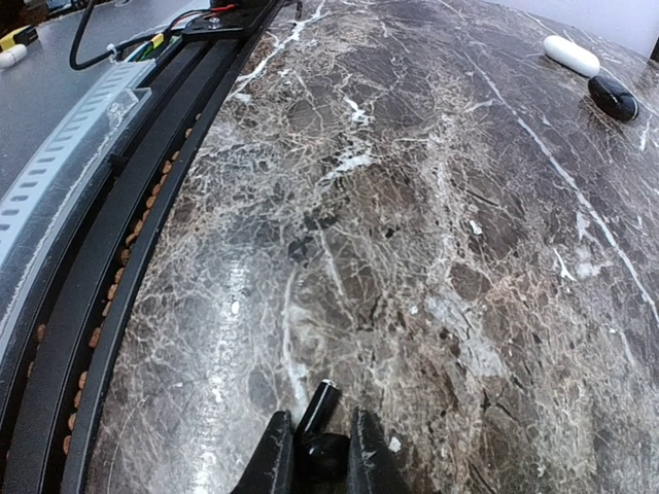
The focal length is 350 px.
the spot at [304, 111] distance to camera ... 194 mm
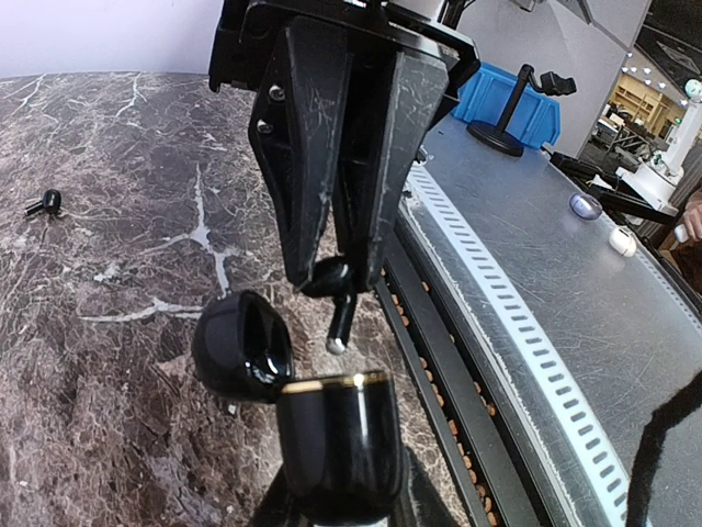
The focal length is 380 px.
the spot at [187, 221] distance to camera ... 250 mm
